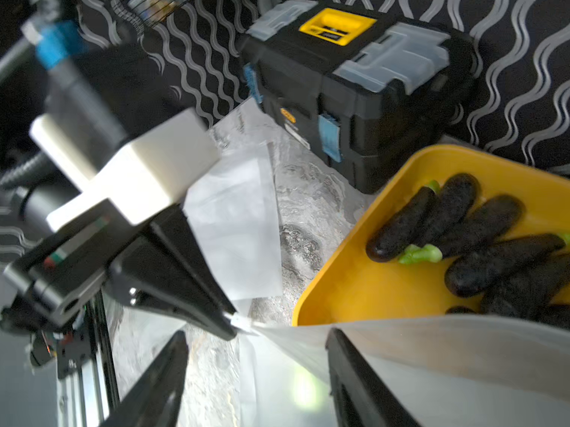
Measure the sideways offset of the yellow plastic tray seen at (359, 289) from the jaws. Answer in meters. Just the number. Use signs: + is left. -0.145
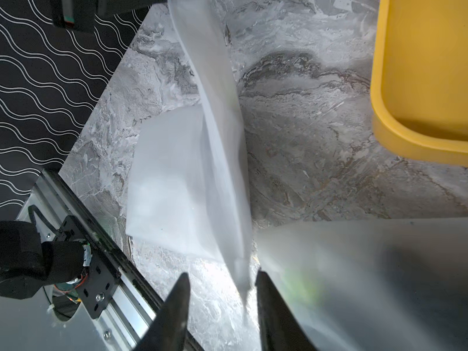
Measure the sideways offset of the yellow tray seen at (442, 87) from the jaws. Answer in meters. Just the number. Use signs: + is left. -0.241
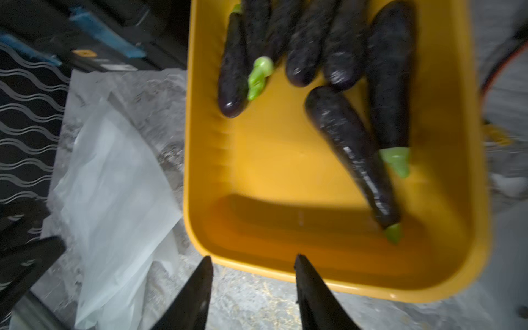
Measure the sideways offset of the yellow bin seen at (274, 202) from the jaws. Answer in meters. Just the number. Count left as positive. -0.022
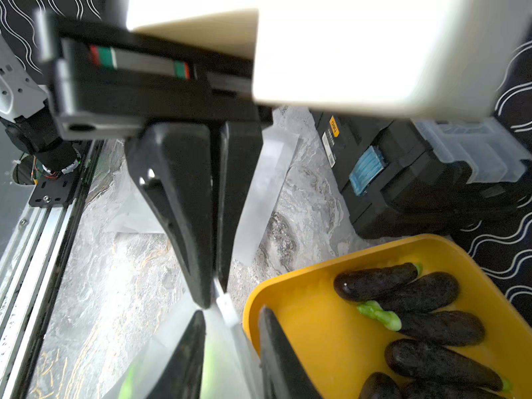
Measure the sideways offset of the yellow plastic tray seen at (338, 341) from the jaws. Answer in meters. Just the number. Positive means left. -0.150
